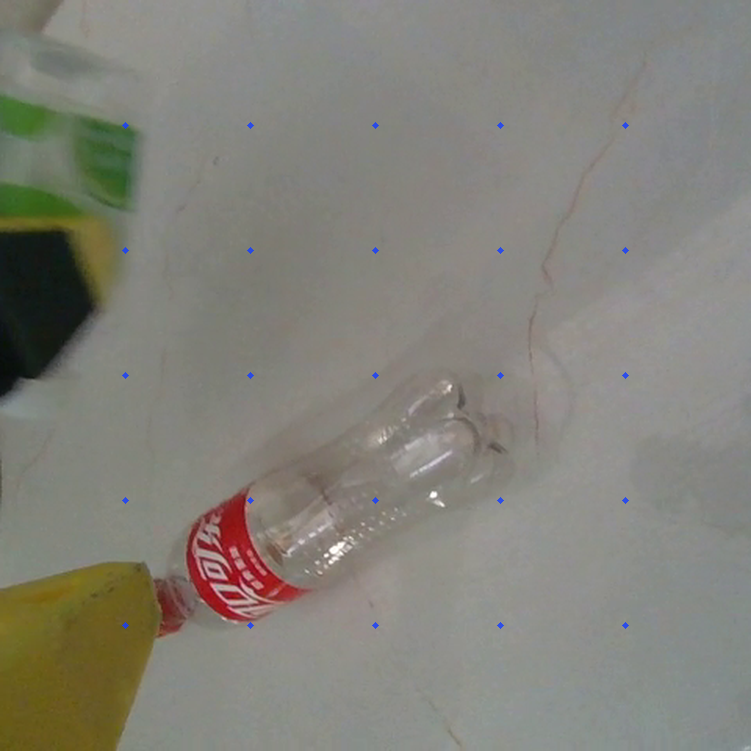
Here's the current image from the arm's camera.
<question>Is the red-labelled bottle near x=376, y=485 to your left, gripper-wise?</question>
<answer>Yes</answer>
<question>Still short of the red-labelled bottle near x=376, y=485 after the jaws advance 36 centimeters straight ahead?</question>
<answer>No</answer>
